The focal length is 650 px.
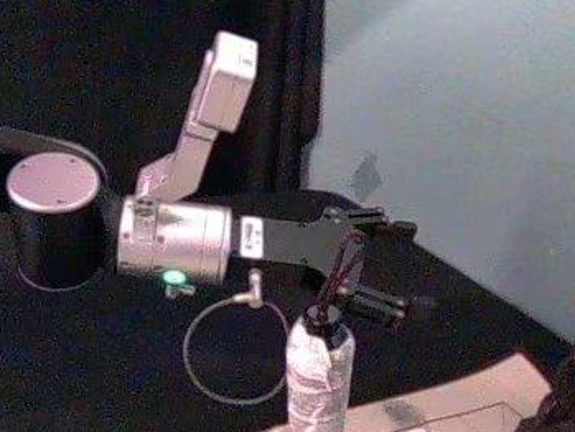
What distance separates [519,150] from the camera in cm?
69.7

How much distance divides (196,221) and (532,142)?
39.8 cm

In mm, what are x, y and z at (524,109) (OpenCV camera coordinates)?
(249, -111, 688)

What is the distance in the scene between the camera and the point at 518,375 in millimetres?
575

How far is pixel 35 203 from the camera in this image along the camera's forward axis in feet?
1.336

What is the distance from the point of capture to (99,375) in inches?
20.61

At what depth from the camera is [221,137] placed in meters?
1.076

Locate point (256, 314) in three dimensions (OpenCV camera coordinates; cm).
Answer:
(-3.1, 9.8, 64.5)

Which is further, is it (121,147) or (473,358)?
(121,147)

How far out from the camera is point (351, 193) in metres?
1.001

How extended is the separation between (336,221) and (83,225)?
19.0cm

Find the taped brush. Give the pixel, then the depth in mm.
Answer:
[315,373], 129 mm

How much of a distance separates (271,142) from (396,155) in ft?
0.830

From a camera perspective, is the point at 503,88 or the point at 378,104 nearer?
the point at 503,88

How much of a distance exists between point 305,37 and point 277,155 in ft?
0.630

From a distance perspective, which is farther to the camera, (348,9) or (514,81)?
(348,9)

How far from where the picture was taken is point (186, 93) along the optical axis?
101.0cm

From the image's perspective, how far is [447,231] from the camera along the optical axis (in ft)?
2.666
